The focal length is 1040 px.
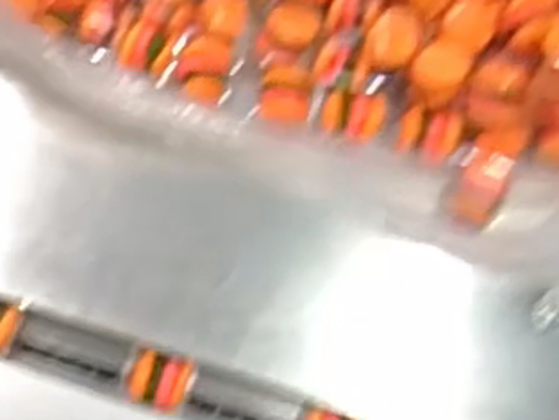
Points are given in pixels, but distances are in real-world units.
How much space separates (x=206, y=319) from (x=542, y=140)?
23.0cm

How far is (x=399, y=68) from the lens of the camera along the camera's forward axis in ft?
2.047

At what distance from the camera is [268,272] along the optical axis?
0.617 metres

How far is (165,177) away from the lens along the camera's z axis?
24.06 inches

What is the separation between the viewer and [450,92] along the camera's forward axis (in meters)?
0.617

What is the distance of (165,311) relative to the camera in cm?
59.7

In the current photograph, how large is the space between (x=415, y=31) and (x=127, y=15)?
0.171m

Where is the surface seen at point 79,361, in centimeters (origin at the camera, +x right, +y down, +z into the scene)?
(-11.7, 8.9, 59.9)

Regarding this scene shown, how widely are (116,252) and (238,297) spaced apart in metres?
0.077

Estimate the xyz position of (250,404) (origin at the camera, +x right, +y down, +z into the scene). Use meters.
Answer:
(-0.017, 0.114, 0.603)

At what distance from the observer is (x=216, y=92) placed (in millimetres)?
626

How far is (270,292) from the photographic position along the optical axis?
2.031 ft

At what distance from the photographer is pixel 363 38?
0.635m

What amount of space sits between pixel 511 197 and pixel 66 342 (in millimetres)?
278

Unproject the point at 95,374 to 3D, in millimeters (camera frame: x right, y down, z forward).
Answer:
(-108, 97, 603)

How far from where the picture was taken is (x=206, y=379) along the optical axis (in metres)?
0.601

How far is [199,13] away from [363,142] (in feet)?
0.412

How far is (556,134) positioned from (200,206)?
21.5cm
